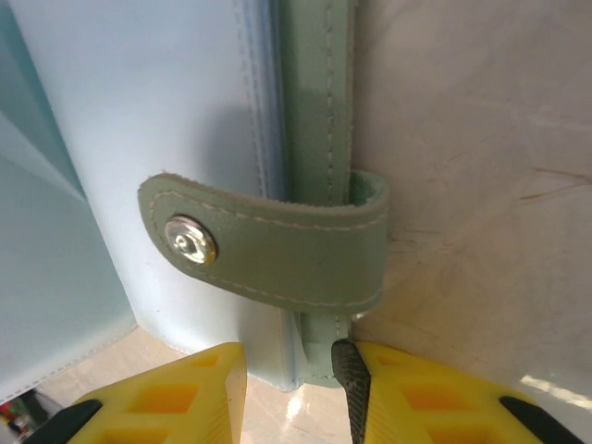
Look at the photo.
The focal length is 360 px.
1. In this picture, how far from the camera is the point at (477,253)? [millimeters]
64 mm
2. Depth order question: does the point at (166,170) come after the point at (314,374) going away from the camera? Write 1 for yes and 0 for no.
0
3. The point at (434,240) is how far from the camera? [millimeters]
67 mm
4. Given the point at (254,346) and the point at (163,117), return the one closer to the camera.
The point at (163,117)
